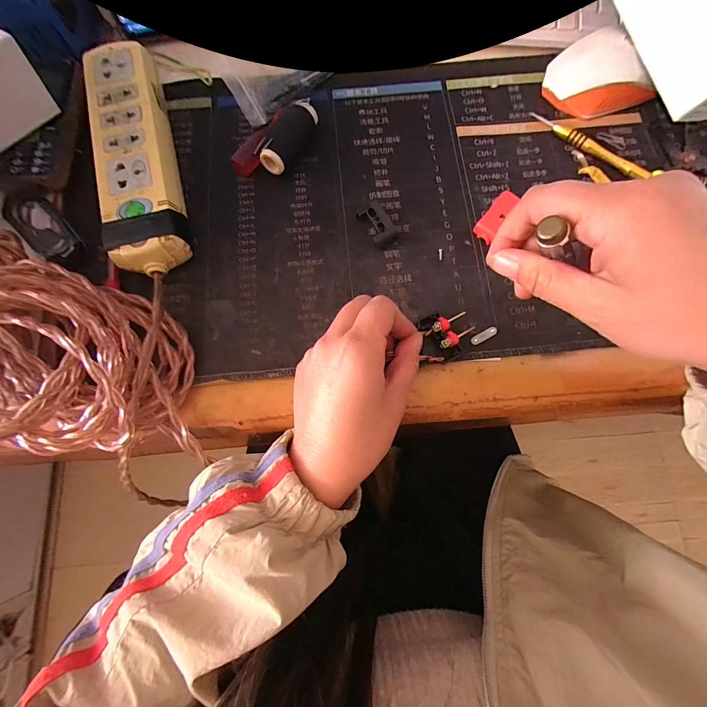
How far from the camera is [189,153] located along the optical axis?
299 mm

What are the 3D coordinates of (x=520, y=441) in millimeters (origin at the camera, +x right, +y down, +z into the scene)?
(510, 269, 994)

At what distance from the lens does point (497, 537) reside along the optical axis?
291mm

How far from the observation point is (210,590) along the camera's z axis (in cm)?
18.5

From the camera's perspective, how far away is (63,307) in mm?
207

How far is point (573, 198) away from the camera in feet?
0.485

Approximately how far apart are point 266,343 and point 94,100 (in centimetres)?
25.0

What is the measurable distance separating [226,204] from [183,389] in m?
0.163

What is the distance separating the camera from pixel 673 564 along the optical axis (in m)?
0.213

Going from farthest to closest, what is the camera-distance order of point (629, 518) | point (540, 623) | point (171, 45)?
point (629, 518), point (171, 45), point (540, 623)

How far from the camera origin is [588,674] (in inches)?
6.74

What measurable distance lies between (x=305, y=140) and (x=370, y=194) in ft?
0.243

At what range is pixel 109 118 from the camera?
0.869 ft

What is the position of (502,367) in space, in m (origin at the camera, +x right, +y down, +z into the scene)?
(0.116, 0.011, 0.254)

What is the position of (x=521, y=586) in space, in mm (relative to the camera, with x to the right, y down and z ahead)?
(121, 167, 235)

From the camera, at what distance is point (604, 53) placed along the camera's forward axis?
0.276m

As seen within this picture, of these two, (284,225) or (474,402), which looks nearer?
(474,402)

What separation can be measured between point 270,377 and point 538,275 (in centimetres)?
18.9

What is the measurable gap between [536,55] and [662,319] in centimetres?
32.5

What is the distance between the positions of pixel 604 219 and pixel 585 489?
42.45 inches

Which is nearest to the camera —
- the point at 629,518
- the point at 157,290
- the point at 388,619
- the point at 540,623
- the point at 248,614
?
the point at 248,614

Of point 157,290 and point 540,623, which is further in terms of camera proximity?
point 157,290

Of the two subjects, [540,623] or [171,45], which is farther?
[171,45]
